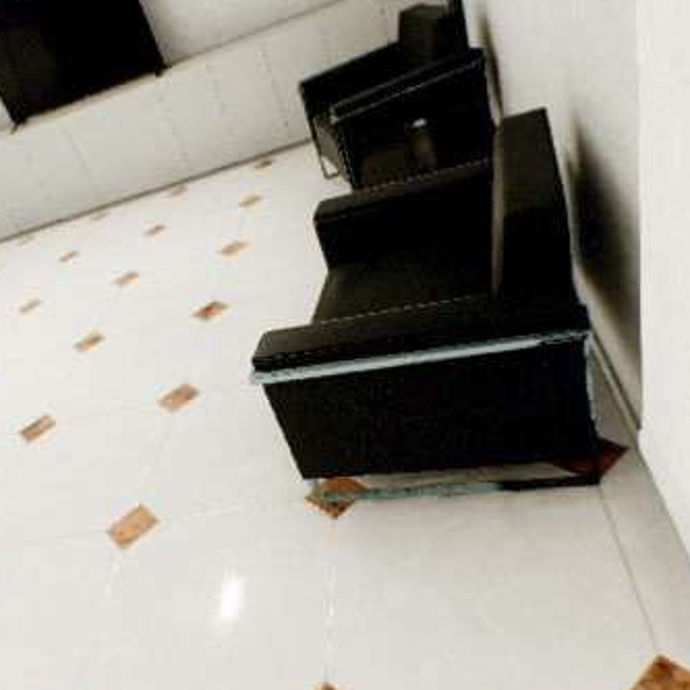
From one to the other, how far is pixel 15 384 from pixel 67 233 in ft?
8.10

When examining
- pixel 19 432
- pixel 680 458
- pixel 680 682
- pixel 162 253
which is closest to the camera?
pixel 680 682

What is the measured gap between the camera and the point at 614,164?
1736 mm

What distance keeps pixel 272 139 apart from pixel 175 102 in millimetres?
801

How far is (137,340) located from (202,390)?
31.1 inches

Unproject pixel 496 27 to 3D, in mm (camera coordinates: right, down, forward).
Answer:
(686, -1475, 3436)

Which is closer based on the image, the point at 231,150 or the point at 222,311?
the point at 222,311

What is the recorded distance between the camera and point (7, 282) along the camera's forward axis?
4.94 m

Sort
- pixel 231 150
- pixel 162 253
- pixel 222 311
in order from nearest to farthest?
pixel 222 311, pixel 162 253, pixel 231 150

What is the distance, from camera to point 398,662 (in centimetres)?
157

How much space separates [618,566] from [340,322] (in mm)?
911

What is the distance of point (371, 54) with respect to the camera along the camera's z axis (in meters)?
4.33

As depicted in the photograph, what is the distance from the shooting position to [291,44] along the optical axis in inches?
199

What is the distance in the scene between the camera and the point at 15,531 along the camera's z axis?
2.38 m

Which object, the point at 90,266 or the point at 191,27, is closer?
the point at 90,266

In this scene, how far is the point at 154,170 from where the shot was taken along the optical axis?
5.54 meters

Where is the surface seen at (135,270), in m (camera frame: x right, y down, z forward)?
(-1.40, -0.48, 4.32)

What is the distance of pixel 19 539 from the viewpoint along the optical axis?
233cm

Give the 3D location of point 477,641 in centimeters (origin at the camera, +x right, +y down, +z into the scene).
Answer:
(31, 72, 157)

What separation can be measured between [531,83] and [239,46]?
124 inches

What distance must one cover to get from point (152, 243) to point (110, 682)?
3.46 m

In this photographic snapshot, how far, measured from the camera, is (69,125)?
5.35 metres

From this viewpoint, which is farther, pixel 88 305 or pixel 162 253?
pixel 162 253
